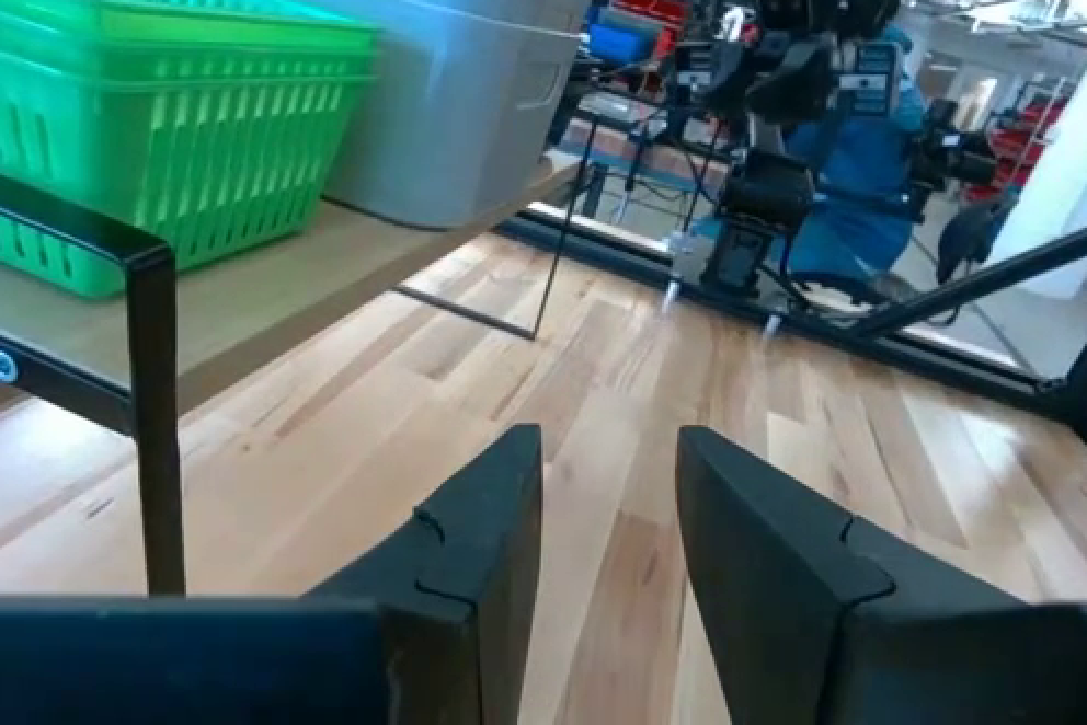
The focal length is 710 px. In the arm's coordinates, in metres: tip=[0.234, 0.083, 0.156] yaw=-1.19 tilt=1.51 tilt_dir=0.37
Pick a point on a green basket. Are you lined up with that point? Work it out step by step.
Green basket: at (141, 86)
Going straight down, the gripper lands: below the picture
Offset right in the picture ≈ -0.105 m
Offset up in the picture ≈ 0.059 m
Picture right, in the arm's axes = (cos(yaw), sin(yaw)) = (cos(-1.19), sin(-1.19)) = (0.372, -0.928)
Picture up, in the arm's axes = (-sin(yaw), cos(yaw)) = (0.928, 0.372)
Move = offset right * picture right + offset up * picture up = -0.105 * (0.372, -0.928) + 0.059 * (0.928, 0.372) = (0.016, 0.119) m
New position = tip + move = (0.234, 0.083) + (0.016, 0.119) = (0.250, 0.202) m
Distance to move = sqrt(0.016^2 + 0.119^2) = 0.120 m
Lined up (within 0.02 m)? 0.120 >= 0.02, so no
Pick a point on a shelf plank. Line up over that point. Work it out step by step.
Shelf plank: at (257, 301)
Going straight down, the gripper lands: below the picture
Offset right in the picture ≈ -0.089 m
Offset up in the picture ≈ 0.090 m
Picture right, in the arm's axes = (cos(yaw), sin(yaw)) = (cos(-1.19), sin(-1.19)) = (0.372, -0.928)
Picture up, in the arm's axes = (-sin(yaw), cos(yaw)) = (0.928, 0.372)
Move = offset right * picture right + offset up * picture up = -0.089 * (0.372, -0.928) + 0.090 * (0.928, 0.372) = (0.050, 0.116) m
New position = tip + move = (0.234, 0.083) + (0.050, 0.116) = (0.284, 0.199) m
Distance to move = sqrt(0.050^2 + 0.116^2) = 0.126 m
Lined up to begin with (within 0.02 m)? 0.126 >= 0.02, so no
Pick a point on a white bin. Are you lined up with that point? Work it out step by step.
White bin: at (448, 132)
Going straight down, the gripper lands: below the picture
Offset right in the picture ≈ -0.056 m
Offset up in the picture ≈ 0.178 m
Picture right, in the arm's axes = (cos(yaw), sin(yaw)) = (cos(-1.19), sin(-1.19)) = (0.372, -0.928)
Picture up, in the arm's axes = (-sin(yaw), cos(yaw)) = (0.928, 0.372)
Move = offset right * picture right + offset up * picture up = -0.056 * (0.372, -0.928) + 0.178 * (0.928, 0.372) = (0.144, 0.118) m
New position = tip + move = (0.234, 0.083) + (0.144, 0.118) = (0.378, 0.201) m
Distance to move = sqrt(0.144^2 + 0.118^2) = 0.186 m
Lined up (within 0.02 m)? 0.186 >= 0.02, so no
